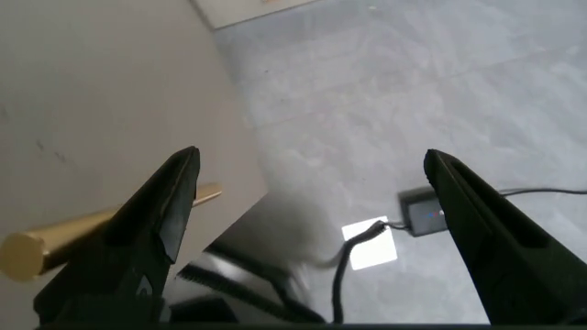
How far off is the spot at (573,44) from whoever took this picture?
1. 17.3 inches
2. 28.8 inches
2. 28.8 inches
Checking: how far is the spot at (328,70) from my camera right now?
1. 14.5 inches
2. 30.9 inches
2. 30.9 inches
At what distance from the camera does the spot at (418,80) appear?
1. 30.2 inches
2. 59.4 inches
1. 30.2 inches
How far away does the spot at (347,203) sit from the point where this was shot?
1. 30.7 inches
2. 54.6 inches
1. 30.7 inches
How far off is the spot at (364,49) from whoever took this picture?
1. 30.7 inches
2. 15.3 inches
1. 30.7 inches
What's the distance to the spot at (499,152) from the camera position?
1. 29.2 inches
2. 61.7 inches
1. 29.2 inches
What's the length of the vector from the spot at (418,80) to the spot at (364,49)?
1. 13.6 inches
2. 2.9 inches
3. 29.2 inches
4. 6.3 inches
4. 6.3 inches
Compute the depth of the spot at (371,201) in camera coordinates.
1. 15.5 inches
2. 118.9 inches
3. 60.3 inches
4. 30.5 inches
4. 30.5 inches
